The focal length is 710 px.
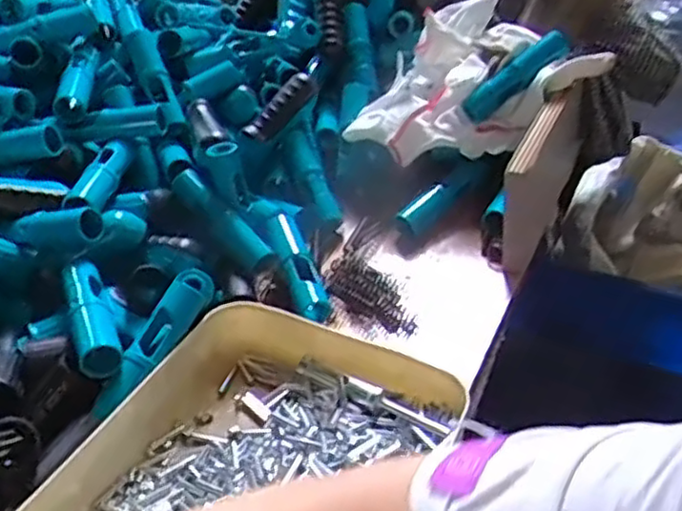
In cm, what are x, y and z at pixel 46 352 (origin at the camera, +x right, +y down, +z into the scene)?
(-22.1, 7.3, 53.6)

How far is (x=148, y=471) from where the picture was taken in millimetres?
501

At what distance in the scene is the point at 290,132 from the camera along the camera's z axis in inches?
30.23

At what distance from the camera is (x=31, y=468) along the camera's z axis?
457mm

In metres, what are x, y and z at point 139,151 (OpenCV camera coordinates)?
(-0.201, -0.104, 0.711)

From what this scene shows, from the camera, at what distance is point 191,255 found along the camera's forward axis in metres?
0.632

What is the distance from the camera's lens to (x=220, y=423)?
1.747 feet

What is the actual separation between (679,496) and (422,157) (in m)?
0.540

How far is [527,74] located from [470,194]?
12.9 centimetres

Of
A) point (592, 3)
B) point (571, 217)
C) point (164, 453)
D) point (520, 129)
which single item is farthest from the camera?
point (571, 217)

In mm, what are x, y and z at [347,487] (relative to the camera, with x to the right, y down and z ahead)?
(3, 96, 291)

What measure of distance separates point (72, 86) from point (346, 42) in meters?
0.311

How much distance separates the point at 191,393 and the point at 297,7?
0.534m

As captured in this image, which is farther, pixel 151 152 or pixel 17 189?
pixel 151 152

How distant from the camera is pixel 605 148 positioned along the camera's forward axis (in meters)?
0.759

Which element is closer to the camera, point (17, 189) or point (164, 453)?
point (164, 453)

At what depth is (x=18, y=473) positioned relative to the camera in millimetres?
455

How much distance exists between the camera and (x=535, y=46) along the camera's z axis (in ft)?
2.220

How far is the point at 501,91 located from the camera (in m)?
0.696

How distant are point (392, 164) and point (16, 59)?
393 millimetres

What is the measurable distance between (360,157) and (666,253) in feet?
1.912

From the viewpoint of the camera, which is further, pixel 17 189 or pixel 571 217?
pixel 571 217

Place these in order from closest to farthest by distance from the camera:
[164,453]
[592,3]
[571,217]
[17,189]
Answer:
[164,453], [17,189], [592,3], [571,217]
